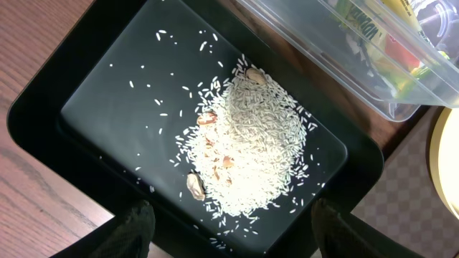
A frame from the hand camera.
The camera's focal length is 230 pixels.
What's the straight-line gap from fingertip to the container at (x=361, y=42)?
The gap is 17.5 cm.

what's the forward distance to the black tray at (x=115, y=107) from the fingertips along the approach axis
13.5 cm forward.

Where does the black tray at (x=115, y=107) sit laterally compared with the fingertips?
I'd say 10.9 cm left.

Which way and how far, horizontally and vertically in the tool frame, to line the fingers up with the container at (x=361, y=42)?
The gripper should go 10.6 cm right and 5.3 cm up.

